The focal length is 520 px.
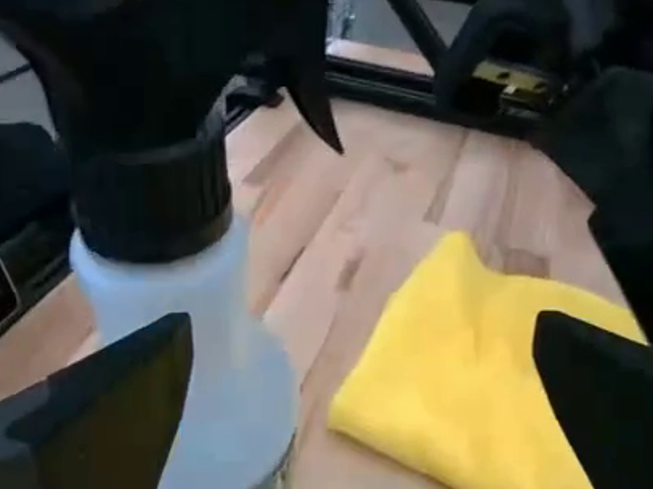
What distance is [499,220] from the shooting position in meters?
0.452

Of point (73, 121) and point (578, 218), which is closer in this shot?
point (73, 121)

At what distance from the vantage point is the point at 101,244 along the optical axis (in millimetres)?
144

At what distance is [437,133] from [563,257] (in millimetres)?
209

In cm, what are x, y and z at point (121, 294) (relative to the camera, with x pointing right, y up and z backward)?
(-5.7, -1.4, -14.5)

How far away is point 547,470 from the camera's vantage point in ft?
0.851

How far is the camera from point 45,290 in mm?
349

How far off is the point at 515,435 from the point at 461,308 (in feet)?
0.298

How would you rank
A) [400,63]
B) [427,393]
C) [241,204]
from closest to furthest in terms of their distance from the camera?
[427,393], [241,204], [400,63]

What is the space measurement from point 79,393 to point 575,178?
24.9 centimetres

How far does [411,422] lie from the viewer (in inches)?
11.00

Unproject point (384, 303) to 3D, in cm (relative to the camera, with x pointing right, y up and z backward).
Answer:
(4.0, -4.2, -36.7)

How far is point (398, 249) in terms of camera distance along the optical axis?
41.4 cm

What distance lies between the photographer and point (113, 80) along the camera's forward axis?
119 millimetres

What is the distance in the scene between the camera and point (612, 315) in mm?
339

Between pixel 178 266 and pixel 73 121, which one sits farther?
pixel 178 266

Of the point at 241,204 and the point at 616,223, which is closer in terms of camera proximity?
the point at 616,223

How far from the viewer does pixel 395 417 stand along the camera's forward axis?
281mm

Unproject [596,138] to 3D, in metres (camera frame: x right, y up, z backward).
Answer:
(0.127, 0.050, -0.246)

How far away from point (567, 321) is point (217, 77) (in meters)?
0.096

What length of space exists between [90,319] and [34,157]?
1.206 ft

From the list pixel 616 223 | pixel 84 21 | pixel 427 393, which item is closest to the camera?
pixel 84 21

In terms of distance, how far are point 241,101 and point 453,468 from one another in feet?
1.512
